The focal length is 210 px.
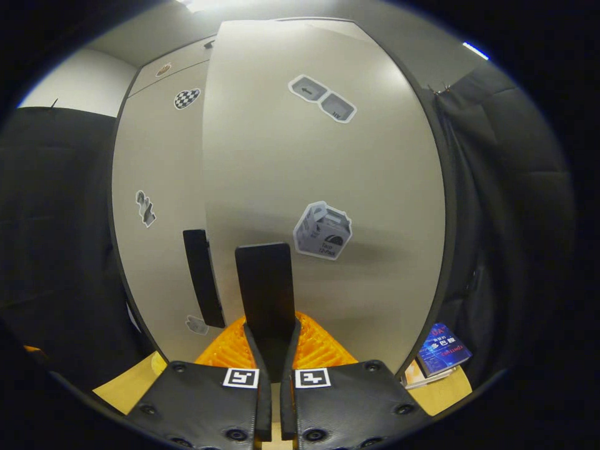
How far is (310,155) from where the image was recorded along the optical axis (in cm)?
14.3

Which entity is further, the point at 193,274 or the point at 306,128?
the point at 193,274

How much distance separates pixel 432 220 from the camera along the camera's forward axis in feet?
0.472

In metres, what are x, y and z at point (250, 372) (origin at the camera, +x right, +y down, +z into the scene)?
(-0.017, 0.066, 0.057)

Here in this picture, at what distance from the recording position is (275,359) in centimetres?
10.4

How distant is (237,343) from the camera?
87mm

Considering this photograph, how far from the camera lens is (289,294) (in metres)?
0.110

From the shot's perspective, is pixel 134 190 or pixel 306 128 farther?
pixel 134 190

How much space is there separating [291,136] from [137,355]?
23.90 inches

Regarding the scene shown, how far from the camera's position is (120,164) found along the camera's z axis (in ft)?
0.751

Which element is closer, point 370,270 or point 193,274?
point 370,270

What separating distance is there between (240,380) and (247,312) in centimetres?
5.6

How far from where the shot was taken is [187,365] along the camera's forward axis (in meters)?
0.052

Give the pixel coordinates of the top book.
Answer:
(443, 355)

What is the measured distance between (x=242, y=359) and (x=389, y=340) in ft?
0.543

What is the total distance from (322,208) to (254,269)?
0.071 metres

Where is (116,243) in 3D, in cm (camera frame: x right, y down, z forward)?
(-31.9, 3.5, 24.2)

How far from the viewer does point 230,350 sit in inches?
3.10
